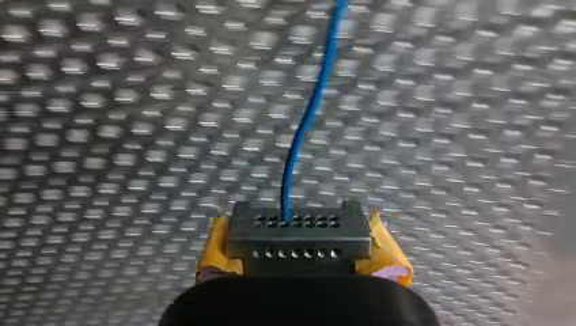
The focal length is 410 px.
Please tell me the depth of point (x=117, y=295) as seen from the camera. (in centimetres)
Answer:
about 33.5 cm
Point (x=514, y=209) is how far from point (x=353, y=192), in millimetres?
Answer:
about 107 mm
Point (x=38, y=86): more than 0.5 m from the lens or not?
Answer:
nope
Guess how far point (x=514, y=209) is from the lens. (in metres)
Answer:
about 0.270 m
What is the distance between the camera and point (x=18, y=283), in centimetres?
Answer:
about 32.8 cm
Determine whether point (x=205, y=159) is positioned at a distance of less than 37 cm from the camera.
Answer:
yep
